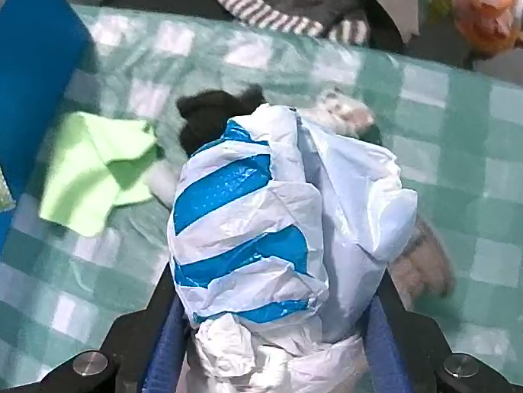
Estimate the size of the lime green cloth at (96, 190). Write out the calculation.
Actual size ≈ 9.1 cm
Edge pixels: (90, 236), (107, 118)
Apparent size = √((107 − 90)² + (236 − 118)²) = 119 px
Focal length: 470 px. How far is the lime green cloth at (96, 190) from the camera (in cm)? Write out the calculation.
Distance = focal length × actual size ÷ apparent size = 470 × 9.1 ÷ 119 = 35.9 cm
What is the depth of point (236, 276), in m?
0.088
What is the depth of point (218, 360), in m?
0.086
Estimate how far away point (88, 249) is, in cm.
33.2
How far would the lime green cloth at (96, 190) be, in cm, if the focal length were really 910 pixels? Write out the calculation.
Distance = focal length × actual size ÷ apparent size = 910 × 9.1 ÷ 119 = 69.6 cm
